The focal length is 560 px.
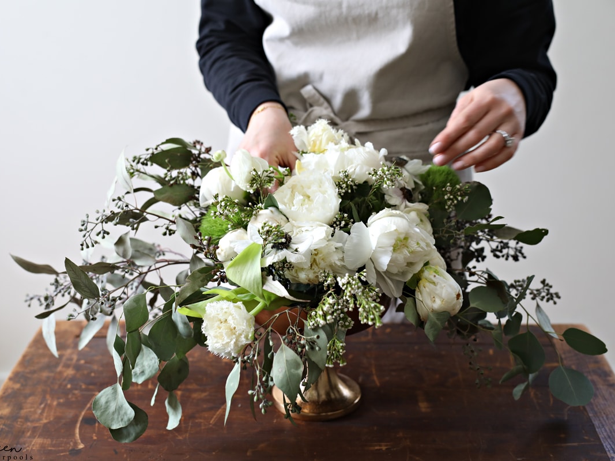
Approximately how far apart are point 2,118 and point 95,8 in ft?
1.30

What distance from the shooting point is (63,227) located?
163 centimetres

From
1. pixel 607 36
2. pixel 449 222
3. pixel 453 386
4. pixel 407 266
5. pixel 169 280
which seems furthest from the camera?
pixel 169 280

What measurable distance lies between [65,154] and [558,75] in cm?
133

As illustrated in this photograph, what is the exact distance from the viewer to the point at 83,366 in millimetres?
922

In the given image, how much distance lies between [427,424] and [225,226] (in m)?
0.40

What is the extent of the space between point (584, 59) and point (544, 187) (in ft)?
1.12

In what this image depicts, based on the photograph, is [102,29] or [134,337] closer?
[134,337]

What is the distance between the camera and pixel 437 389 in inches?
33.2

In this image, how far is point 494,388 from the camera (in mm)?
837

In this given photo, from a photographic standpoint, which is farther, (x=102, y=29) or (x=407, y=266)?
(x=102, y=29)

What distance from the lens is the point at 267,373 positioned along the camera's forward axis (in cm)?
60

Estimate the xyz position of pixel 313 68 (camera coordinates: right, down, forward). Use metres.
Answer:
(0.01, -0.28, 0.95)

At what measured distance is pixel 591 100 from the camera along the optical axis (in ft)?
4.75

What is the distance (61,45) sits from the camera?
1.45 metres

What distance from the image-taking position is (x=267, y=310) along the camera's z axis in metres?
0.61

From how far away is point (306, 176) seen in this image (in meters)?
0.59

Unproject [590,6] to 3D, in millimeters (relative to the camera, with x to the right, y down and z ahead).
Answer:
(697, -551, 1376)

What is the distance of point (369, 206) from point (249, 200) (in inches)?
5.5

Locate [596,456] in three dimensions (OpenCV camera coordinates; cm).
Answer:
(37, 29, 71)

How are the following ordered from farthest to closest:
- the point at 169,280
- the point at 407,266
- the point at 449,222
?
the point at 169,280 → the point at 449,222 → the point at 407,266

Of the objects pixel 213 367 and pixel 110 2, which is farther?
pixel 110 2

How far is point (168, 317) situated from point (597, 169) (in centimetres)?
131
